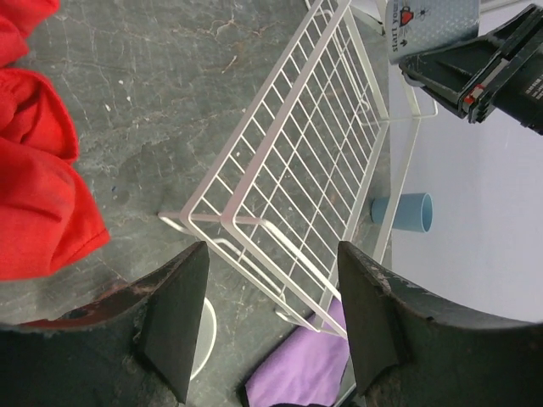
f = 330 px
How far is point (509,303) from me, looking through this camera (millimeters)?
690 millimetres

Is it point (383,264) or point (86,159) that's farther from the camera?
point (383,264)

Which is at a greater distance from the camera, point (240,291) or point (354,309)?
point (240,291)

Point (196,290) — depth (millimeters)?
123 millimetres

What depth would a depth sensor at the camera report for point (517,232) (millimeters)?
666 millimetres

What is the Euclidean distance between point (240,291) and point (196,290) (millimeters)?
286 millimetres

